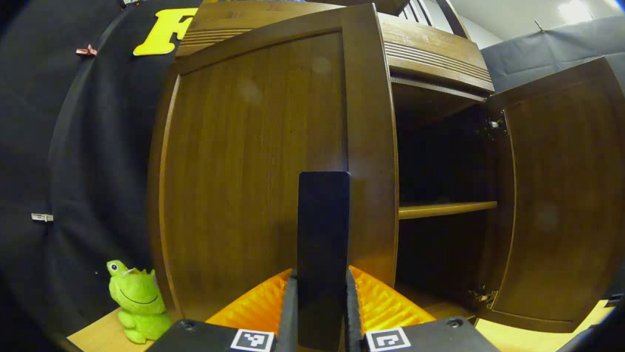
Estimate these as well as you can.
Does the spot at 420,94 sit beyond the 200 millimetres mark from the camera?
yes
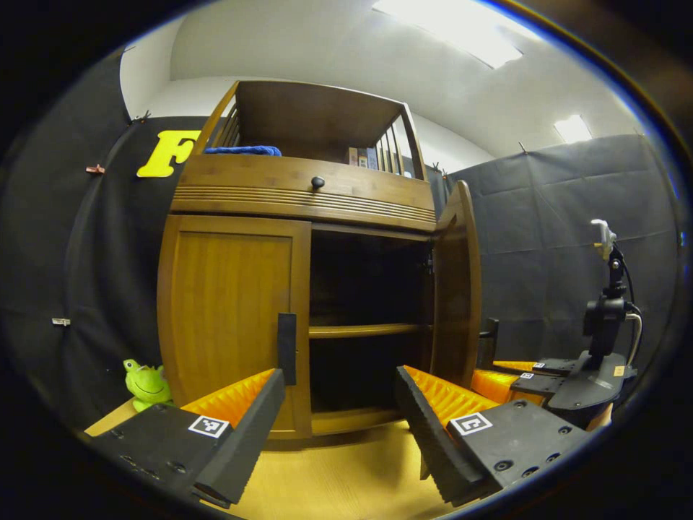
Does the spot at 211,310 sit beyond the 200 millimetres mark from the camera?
yes
